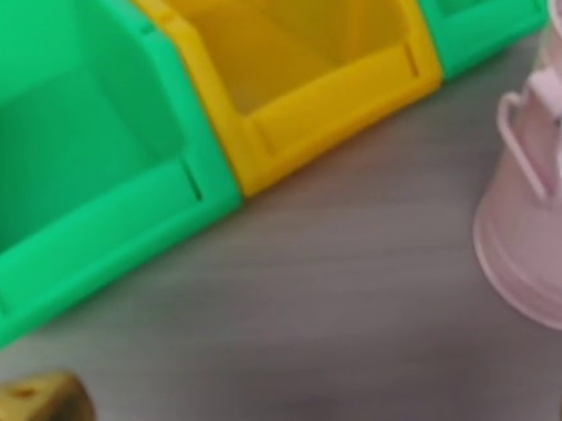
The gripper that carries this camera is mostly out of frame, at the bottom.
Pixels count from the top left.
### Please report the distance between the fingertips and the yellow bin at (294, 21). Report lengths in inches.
10.6in.

